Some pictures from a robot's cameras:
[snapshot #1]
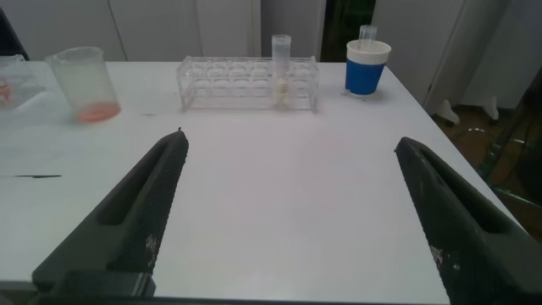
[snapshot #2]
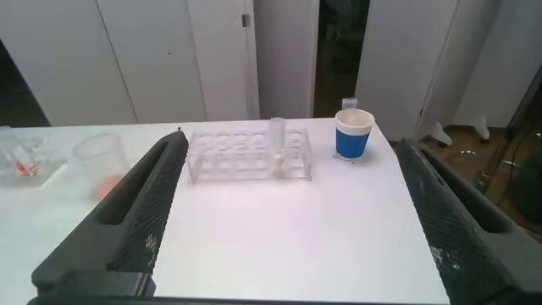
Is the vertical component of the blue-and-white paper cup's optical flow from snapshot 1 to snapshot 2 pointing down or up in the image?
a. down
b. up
a. down

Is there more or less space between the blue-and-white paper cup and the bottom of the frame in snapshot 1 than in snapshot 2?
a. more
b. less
a. more

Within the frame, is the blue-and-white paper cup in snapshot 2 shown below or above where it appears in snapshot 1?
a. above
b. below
b. below

